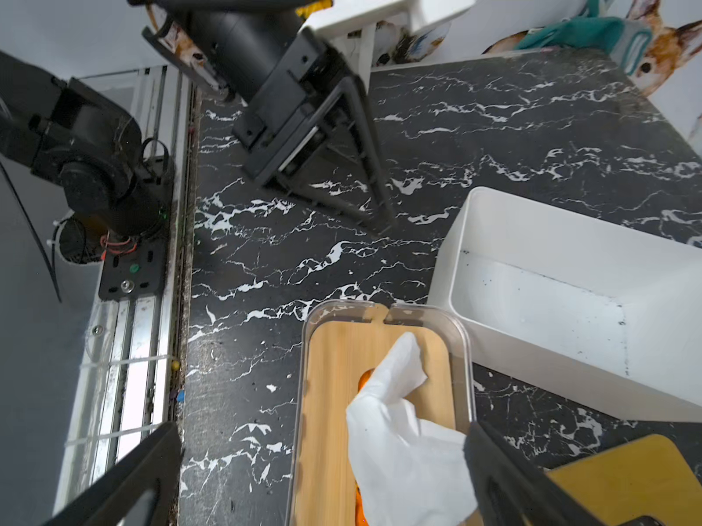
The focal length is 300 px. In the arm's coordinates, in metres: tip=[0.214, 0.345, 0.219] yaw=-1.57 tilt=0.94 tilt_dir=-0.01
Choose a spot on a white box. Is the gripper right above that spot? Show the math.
White box: pixel (598, 310)
Going straight down, the gripper lands at: (324, 433)
Gap right in the image ≈ 0.303 m
Gap up in the image ≈ 0.114 m
Image right, in the arm's axes = (cos(yaw), sin(yaw)) = (cos(-1.57), sin(-1.57)) = (0.001, -1.000)
Image up, in the arm's axes = (-sin(yaw), cos(yaw)) = (1.000, 0.001)
Move = gap right * image right + gap up * image up = 0.303 * (0.001, -1.000) + 0.114 * (1.000, 0.001) = (0.114, -0.303) m
Target = tip + move = (0.214, 0.345) + (0.114, -0.303) = (0.328, 0.042) m
Length of the move = sqrt(0.114^2 + (-0.303)^2) = 0.324 m
Lined up (within 0.02 m)? 0.324 >= 0.02, so no
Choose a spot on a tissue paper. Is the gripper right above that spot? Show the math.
Tissue paper: pixel (405, 453)
Going straight down, the gripper lands at: (324, 433)
Gap right in the image ≈ 0.044 m
Gap up in the image ≈ -0.008 m
Image right, in the arm's axes = (cos(yaw), sin(yaw)) = (cos(-1.57), sin(-1.57)) = (0.001, -1.000)
Image up, in the arm's axes = (-sin(yaw), cos(yaw)) = (1.000, 0.001)
Move = gap right * image right + gap up * image up = 0.044 * (0.001, -1.000) + (-0.008) * (1.000, 0.001) = (-0.008, -0.044) m
Target = tip + move = (0.214, 0.345) + (-0.008, -0.044) = (0.206, 0.301) m
Length of the move = sqrt((-0.008)^2 + (-0.044)^2) = 0.045 m
Lined up (within 0.02 m)? 0.045 >= 0.02, so no
